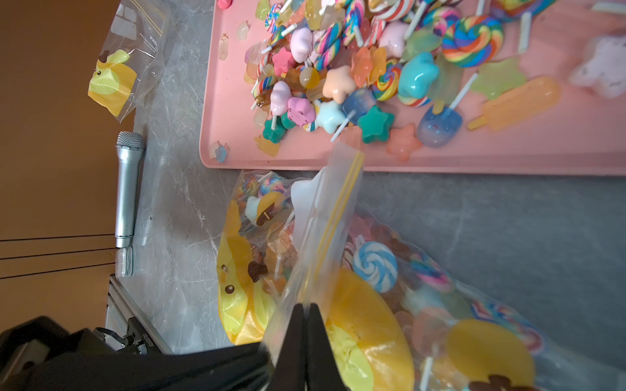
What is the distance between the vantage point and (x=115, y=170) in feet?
1.898

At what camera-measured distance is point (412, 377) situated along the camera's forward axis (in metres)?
0.105

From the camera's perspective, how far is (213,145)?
0.960 feet

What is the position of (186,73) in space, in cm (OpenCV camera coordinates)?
(-20.9, -19.1, 38.3)

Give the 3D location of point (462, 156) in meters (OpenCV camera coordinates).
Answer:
(0.090, -0.018, 0.126)

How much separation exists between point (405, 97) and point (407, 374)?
14.3 cm

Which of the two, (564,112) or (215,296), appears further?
(215,296)

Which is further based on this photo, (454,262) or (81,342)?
(454,262)

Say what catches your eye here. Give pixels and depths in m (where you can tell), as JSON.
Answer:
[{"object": "silver microphone", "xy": [126, 189], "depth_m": 0.469}, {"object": "bag", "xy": [325, 216]}]

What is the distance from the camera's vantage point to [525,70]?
0.112m

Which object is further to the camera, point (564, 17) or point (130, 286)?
point (130, 286)

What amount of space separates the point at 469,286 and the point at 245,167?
0.681 feet

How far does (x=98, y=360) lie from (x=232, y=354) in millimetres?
49

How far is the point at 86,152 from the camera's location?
0.535 meters

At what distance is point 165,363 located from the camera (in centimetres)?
8.7

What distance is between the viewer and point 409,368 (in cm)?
10.6

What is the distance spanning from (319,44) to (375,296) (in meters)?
0.163

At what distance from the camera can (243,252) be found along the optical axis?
0.193 metres
